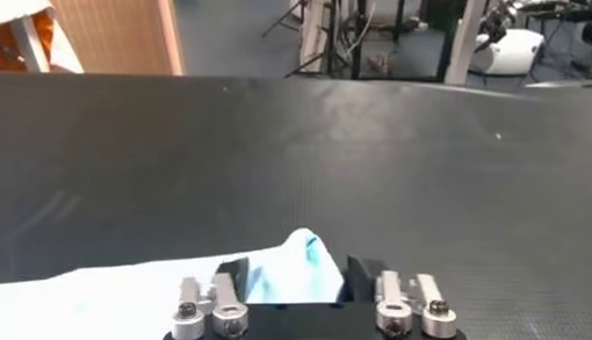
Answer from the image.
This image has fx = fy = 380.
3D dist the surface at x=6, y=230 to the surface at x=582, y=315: 36.5 centimeters
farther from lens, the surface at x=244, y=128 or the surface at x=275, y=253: the surface at x=244, y=128
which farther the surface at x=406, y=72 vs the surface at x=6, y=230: the surface at x=406, y=72
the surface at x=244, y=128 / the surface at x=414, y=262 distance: 20.4 centimeters
